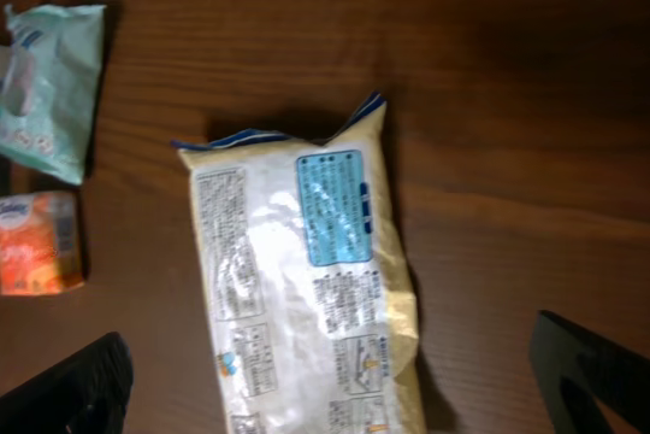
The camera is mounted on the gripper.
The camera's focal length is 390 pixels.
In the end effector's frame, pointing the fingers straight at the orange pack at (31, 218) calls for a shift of 0.20 m left and 0.04 m down.
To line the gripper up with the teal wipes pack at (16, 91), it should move 0.20 m left and 0.04 m up.
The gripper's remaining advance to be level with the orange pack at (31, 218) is 0.17 m.
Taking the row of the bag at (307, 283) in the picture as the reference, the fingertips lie below it.
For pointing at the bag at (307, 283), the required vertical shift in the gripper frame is down.
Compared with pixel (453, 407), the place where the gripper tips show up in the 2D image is higher.
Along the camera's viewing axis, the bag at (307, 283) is 0.21 m out.
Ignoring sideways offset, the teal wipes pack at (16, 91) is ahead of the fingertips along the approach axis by 0.20 m.
